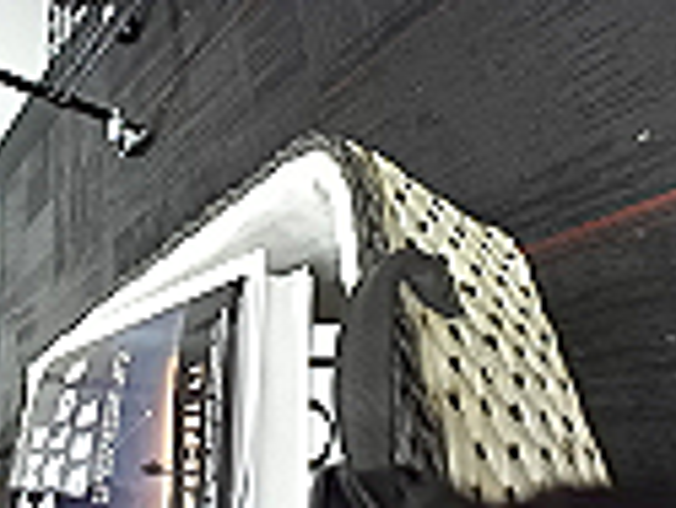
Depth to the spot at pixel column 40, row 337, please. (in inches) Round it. The depth is 49 in.
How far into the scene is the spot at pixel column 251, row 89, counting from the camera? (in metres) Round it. It's 0.82 m away.
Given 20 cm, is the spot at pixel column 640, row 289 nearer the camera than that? No
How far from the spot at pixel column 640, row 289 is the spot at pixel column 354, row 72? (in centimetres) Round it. approx 45 cm
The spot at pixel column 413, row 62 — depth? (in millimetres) About 618 mm.
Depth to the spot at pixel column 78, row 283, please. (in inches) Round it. Around 45 in.
